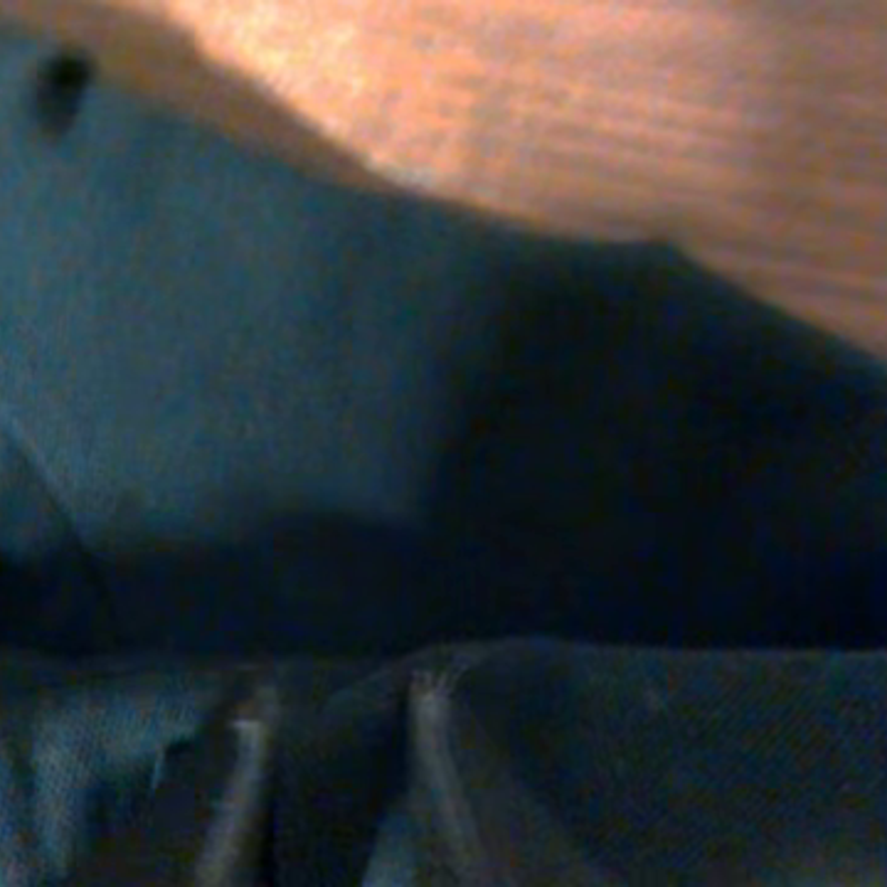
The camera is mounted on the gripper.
Operator: Distance of the black garment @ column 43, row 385 from the gripper fingertips in millimeters? A rough figure will do. Reply in plain English.
Robot: The gap between the jaw tips and the black garment is about 74 millimeters.
